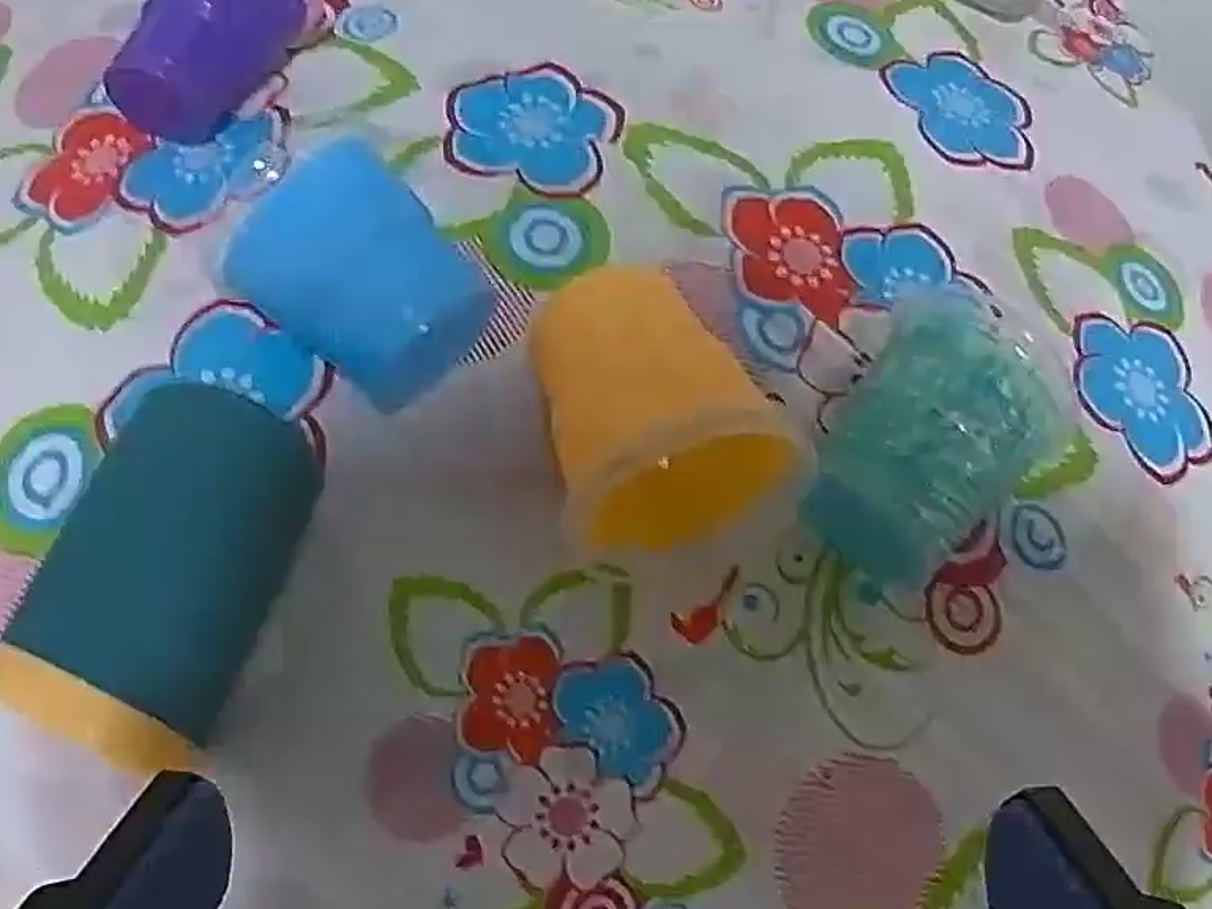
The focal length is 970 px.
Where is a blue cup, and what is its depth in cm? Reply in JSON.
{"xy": [344, 259], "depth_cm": 28.4}
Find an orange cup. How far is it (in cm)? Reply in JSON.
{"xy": [669, 444], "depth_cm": 25.2}
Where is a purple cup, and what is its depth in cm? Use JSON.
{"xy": [221, 16], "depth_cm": 33.4}
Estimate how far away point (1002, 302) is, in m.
0.385
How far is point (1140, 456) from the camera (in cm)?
36.2
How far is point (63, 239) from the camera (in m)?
0.340
